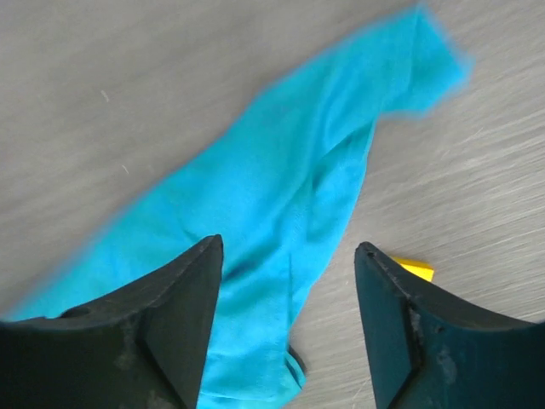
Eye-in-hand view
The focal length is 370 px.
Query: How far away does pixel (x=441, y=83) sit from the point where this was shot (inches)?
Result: 10 inches
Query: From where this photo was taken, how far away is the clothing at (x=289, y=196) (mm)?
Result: 268 millimeters
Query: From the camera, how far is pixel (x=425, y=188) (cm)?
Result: 27 centimeters
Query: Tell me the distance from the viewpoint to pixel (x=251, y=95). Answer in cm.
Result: 27 centimeters
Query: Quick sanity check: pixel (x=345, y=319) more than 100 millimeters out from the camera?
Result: Yes
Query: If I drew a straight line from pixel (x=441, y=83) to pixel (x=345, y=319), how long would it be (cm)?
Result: 20 centimeters
